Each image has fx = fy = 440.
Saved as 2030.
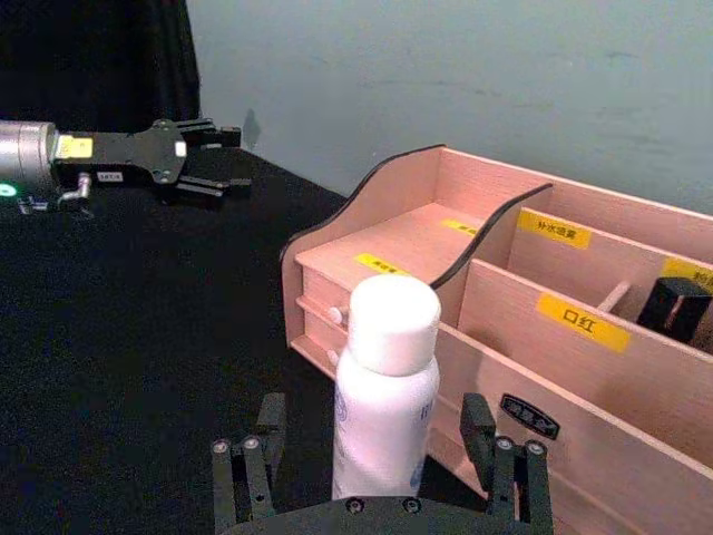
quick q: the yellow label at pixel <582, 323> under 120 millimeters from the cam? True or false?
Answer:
false
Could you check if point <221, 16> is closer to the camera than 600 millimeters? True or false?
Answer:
false
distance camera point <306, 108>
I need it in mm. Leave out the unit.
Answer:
677
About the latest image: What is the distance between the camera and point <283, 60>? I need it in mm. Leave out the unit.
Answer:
682
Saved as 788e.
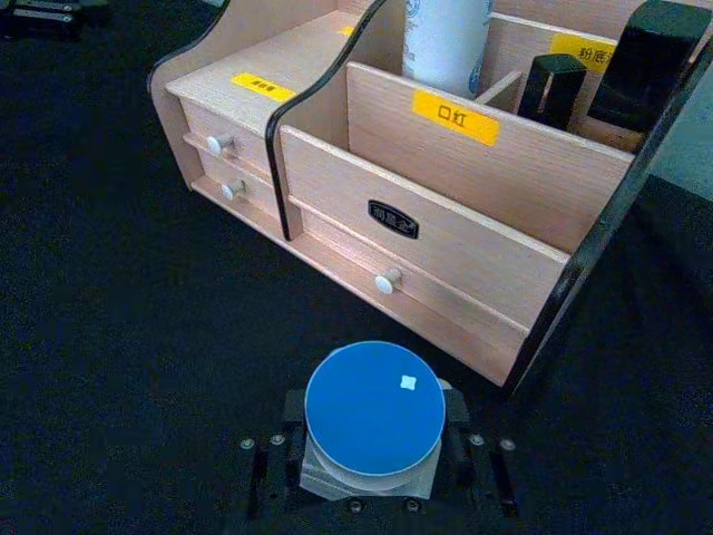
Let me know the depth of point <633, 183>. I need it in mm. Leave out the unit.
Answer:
172
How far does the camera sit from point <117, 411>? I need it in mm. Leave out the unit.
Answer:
227
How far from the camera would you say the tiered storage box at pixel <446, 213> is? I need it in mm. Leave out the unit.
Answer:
190
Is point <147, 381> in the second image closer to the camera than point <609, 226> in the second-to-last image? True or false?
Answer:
true
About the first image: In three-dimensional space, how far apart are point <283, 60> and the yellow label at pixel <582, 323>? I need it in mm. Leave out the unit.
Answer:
614
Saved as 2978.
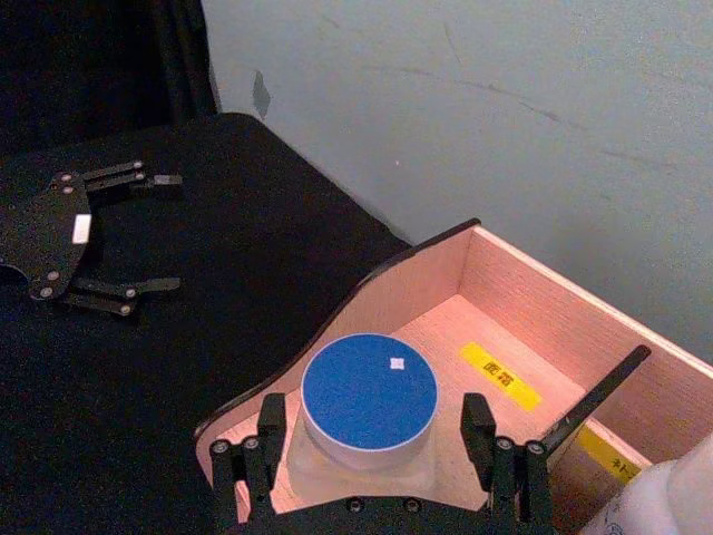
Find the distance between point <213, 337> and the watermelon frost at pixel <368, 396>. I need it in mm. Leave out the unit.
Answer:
239
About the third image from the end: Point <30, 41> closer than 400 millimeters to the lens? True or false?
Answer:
false
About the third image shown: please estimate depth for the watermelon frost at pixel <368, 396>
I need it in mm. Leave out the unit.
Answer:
165
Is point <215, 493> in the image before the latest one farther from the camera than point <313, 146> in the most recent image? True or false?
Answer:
false
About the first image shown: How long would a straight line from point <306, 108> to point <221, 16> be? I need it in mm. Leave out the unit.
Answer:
284
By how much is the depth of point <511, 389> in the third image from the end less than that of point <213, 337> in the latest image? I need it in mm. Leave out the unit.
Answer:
148
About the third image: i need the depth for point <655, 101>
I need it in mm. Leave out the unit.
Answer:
228
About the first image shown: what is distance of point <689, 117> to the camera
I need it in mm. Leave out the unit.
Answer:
326
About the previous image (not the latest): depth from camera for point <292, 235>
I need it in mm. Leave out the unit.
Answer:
289
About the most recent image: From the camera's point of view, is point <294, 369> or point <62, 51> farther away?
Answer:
point <62, 51>
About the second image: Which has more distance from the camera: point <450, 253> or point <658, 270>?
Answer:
point <658, 270>
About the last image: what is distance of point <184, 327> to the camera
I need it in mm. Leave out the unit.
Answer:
376
